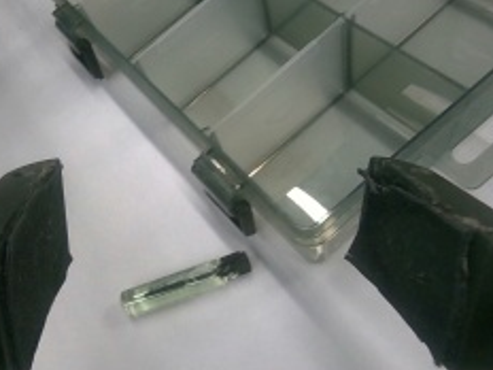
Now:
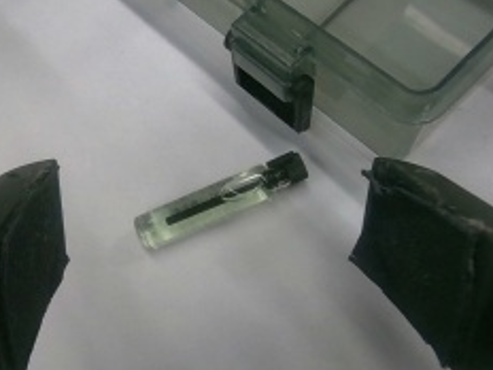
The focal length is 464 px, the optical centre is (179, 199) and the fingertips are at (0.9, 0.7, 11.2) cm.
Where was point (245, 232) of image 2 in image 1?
[203, 309]
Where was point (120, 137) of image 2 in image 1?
[117, 226]
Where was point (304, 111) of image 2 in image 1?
[247, 223]
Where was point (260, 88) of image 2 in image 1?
[217, 203]
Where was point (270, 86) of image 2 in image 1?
[221, 204]
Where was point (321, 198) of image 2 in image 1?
[262, 288]
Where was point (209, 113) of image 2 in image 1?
[186, 213]
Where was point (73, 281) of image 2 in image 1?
[72, 337]
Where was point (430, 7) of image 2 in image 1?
[353, 146]
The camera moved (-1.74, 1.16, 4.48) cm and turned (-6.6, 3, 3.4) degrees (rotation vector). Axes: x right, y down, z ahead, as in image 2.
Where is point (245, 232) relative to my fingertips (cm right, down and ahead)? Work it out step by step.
In image 1: (203, 309)
Lens distortion: small
Without the rotation = (203, 309) rotated by (6.6, -3, -3.4) degrees = (183, 253)
Disparity in x = 183 - 245 = -62 px
Pixels from centre = 183 - 179 = 4 px
Depth = (focal length * move right - pixels from centre * move ahead) / disparity = (464 * (-1.74) - 4 * 4.48) / (-62) = (-807.36 - 17.92) / (-62) = -825.28 / (-62) = 13.3 cm
Right of the camera = (x - centre x) * depth / focal length = (245 - 179) * 13.3 / 464 = 1.9 cm
Down from the camera = (y - centre y) * depth / focal length = (232 - 199) * 13.3 / 464 = 0.9 cm
Offset = (right, down, depth) - fingertips = (1.9, 0.9, 13.3) - (0.9, 0.7, 11.2) = (1.0, 0.2, 2.1) cm
Would the fingertips close on that exact spot? no
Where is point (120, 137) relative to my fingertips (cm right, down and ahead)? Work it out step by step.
In image 1: (117, 226)
Lens distortion: small
Without the rotation = (117, 226) rotated by (6.6, -3, -3.4) degrees = (92, 177)
Disparity in y = 177 - 137 = 40 px
Pixels from centre = 177 - 199 = -22 px
Depth = (focal length * move down - pixels from centre * move ahead) / disparity = (464 * 1.16 - (-22) * 4.48) / 40 = (538.24 - (-98.56)) / 40 = 636.8 / 40 = 15.9 cm
Right of the camera = (x - centre x) * depth / focal length = (120 - 179) * 15.9 / 464 = -2.0 cm
Down from the camera = (y - centre y) * depth / focal length = (137 - 199) * 15.9 / 464 = -2.1 cm
Offset = (right, down, depth) - fingertips = (-2.0, -2.1, 15.9) - (0.9, 0.7, 11.2) = (-2.9, -2.8, 4.7) cm
Would the fingertips close on that exact spot? no
